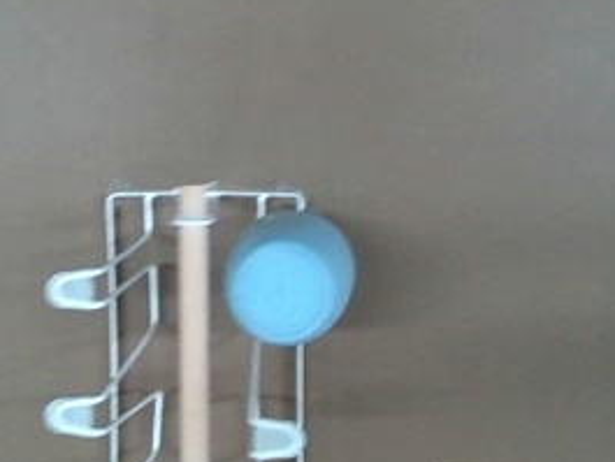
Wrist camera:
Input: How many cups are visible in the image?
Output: One cup
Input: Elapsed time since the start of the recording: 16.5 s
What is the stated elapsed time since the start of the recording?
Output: The stated elapsed time is 16.5 seconds.
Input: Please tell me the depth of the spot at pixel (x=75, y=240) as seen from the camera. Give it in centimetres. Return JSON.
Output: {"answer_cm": 61.1}
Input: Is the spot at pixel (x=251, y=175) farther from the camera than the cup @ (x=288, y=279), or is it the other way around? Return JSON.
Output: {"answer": "spot at pixel (x=251, y=175)"}
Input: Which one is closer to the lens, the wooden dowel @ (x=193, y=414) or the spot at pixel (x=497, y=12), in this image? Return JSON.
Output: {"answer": "wooden dowel @ (x=193, y=414)"}
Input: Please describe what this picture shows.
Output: The picture shows a blue cup placed upside down on a white wire rack with a wooden rod along its middle, set against a plain brown surface.
